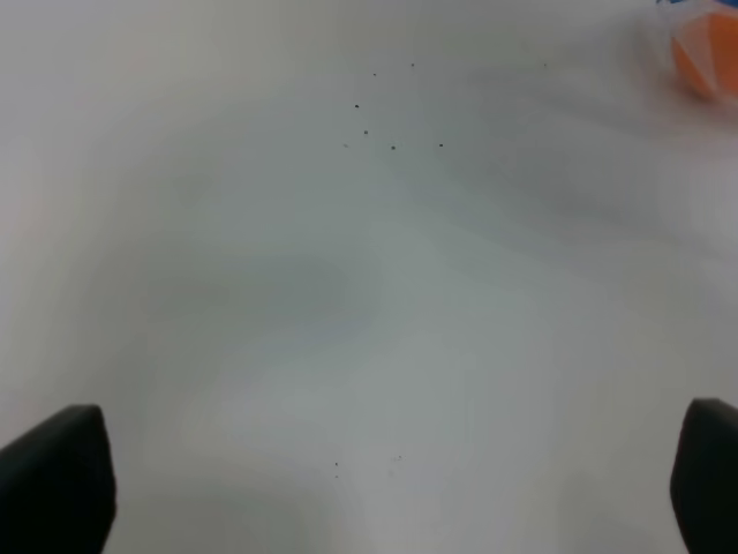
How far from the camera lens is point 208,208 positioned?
44.0 cm

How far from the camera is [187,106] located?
485 mm

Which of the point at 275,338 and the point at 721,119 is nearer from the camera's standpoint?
the point at 275,338

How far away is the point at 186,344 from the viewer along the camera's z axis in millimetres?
390

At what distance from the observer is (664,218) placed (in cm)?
44.7

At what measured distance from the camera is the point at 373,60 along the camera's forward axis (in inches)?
20.29

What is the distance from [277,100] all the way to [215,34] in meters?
0.083

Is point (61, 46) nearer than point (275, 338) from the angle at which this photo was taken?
No

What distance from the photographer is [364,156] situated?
1.533 ft

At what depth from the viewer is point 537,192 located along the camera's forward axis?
1.493 feet

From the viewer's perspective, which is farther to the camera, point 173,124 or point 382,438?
point 173,124

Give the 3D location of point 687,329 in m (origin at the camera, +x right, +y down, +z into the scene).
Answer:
(0.183, 0.032, 0.405)

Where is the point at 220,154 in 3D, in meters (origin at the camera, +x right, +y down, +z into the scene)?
(-0.097, -0.078, 0.464)

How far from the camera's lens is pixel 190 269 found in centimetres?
41.6

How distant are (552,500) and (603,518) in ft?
0.082

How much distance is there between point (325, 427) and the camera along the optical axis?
36.7 cm

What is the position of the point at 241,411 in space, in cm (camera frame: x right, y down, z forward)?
(-6.6, 7.3, 37.1)

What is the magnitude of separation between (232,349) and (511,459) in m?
0.160

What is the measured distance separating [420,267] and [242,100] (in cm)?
18.0

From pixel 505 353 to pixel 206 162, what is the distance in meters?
0.227

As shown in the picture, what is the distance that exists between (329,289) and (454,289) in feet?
0.244
